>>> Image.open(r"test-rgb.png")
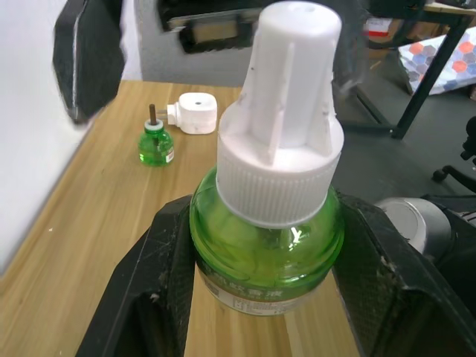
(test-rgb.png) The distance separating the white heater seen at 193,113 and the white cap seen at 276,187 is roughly 15 in.
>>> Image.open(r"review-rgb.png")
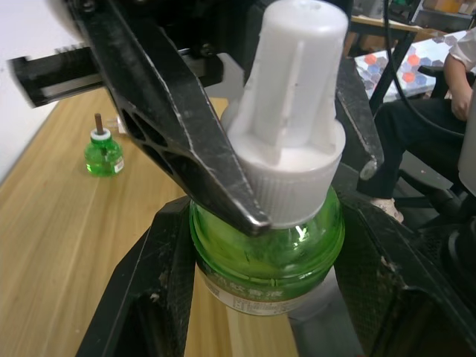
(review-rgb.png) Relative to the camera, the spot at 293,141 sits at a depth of 2 in.
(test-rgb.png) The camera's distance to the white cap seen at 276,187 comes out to 2 in.
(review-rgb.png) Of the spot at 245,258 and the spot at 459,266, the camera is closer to the spot at 245,258.
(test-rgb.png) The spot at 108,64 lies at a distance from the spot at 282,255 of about 3 in.
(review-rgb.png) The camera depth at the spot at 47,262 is 10 in.
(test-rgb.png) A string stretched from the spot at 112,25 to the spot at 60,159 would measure 12 in.
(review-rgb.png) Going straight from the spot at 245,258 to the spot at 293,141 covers 1 in.
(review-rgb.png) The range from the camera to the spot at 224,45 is 4 in.
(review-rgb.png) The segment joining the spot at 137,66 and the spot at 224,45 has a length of 2 in.
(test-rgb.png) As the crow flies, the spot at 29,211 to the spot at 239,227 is 12 in.
